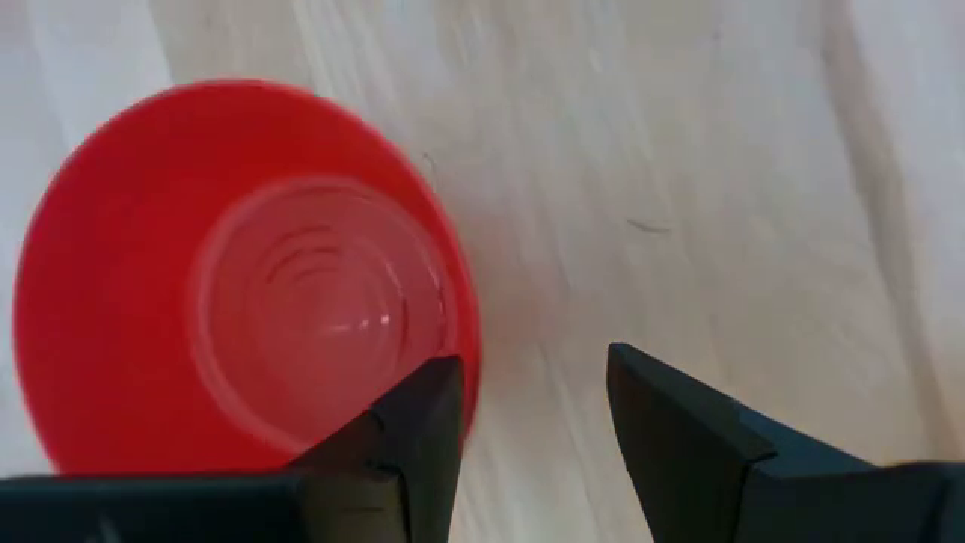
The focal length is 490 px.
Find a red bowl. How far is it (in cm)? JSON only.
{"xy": [246, 285], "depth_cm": 15.3}
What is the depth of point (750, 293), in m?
0.136
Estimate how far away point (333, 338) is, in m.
0.153
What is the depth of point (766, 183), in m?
0.134
